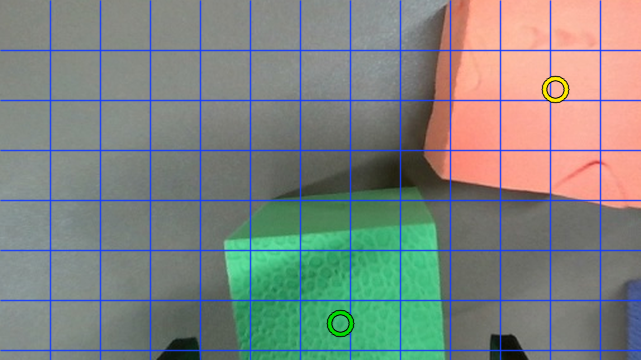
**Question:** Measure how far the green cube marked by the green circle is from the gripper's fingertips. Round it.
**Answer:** It's 3 cm.

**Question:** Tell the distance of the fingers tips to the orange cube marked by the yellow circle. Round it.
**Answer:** 10 cm away.

